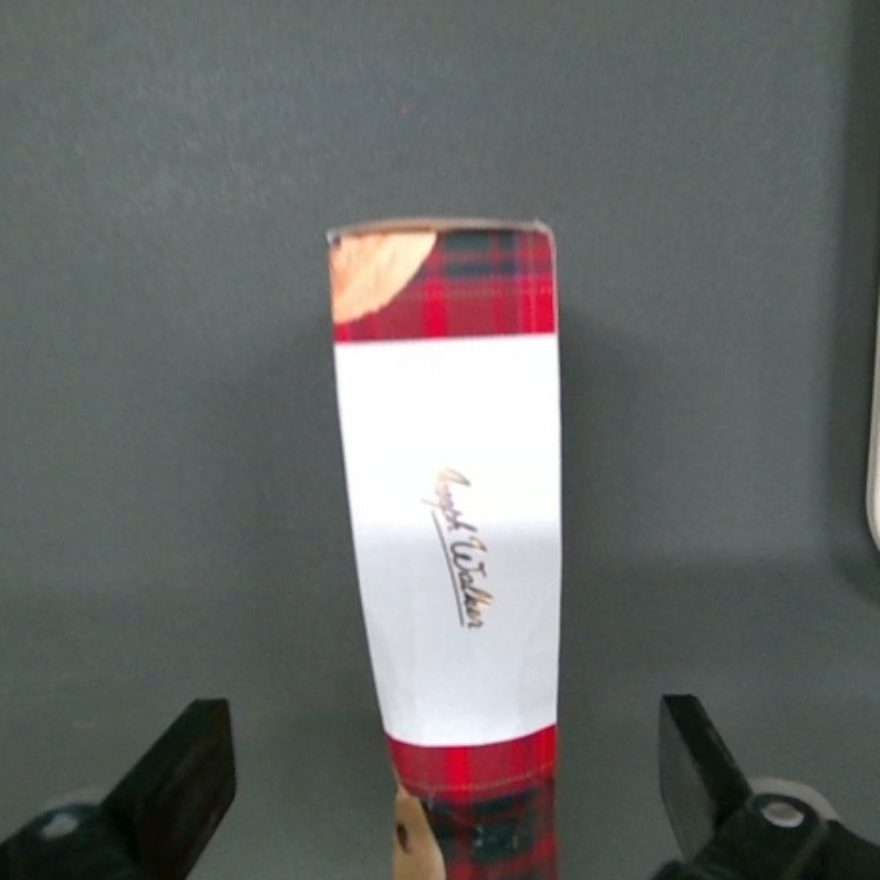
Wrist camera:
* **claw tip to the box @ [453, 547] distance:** 49 mm
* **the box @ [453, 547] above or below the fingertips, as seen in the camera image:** above
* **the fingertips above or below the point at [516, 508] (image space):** below
